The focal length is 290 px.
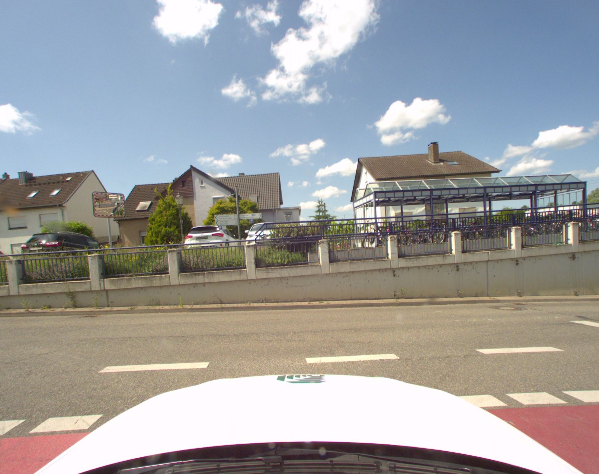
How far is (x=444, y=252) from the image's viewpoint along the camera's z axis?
11099 millimetres

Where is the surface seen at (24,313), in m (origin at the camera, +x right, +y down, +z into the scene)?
(-8.61, 2.38, 8.91)

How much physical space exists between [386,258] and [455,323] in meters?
3.78

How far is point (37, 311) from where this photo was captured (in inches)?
355

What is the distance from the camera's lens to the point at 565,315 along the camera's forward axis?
8329mm

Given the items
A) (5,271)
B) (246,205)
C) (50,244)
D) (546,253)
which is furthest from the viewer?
(246,205)

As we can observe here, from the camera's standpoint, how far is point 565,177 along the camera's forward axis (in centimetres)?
1587

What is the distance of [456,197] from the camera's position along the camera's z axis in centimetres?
1716

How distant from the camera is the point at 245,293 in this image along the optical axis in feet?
32.7

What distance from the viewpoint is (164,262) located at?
33.5 ft

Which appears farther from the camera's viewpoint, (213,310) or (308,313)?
(213,310)

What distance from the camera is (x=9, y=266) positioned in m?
10.3

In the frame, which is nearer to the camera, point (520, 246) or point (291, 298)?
point (291, 298)

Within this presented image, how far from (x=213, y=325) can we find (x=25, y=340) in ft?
12.3

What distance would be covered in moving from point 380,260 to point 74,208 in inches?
1415

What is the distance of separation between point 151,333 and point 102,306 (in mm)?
4576

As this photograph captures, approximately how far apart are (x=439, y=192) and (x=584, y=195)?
7.92 metres

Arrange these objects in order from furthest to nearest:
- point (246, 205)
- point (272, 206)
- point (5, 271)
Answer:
point (272, 206) → point (246, 205) → point (5, 271)

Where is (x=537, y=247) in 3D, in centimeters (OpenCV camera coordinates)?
(927, 45, 1152)

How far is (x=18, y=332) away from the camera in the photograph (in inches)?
262

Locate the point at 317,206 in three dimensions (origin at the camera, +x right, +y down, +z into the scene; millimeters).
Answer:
(3136, -5327, 53939)

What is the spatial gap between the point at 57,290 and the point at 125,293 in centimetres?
210

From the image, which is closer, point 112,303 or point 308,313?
point 308,313
